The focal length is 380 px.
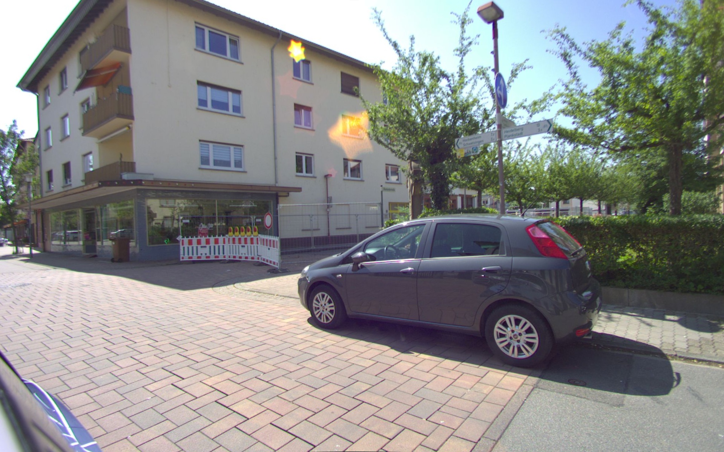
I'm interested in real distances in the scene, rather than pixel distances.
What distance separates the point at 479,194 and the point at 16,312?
1370 cm

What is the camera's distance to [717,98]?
497cm

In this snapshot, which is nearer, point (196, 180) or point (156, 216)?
point (196, 180)

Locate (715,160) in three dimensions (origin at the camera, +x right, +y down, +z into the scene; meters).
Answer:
(30.23, -5.28, 31.71)

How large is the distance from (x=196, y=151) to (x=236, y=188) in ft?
8.84

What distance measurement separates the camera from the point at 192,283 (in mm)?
9740

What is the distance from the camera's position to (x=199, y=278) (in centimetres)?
1065

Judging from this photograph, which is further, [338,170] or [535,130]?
[338,170]

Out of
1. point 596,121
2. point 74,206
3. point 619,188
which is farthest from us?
point 619,188

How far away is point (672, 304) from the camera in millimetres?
5120

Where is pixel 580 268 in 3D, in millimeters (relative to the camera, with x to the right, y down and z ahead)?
(2113, 398, 3539)

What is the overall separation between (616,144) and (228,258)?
43.2 feet

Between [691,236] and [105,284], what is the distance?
40.3 ft

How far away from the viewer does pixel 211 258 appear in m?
15.4

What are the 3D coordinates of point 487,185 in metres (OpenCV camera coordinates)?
(5.08, -1.48, 14.56)

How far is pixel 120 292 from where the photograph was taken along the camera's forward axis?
28.2 ft

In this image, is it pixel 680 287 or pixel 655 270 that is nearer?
pixel 680 287

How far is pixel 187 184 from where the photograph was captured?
16.4 meters

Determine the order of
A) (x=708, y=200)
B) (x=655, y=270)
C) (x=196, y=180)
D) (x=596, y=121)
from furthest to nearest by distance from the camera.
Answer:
(x=708, y=200)
(x=196, y=180)
(x=596, y=121)
(x=655, y=270)

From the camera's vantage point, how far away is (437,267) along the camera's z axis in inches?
160

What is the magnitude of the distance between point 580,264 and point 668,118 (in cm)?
344

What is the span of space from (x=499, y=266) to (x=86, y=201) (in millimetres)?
23574

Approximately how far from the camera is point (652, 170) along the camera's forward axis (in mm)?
31994
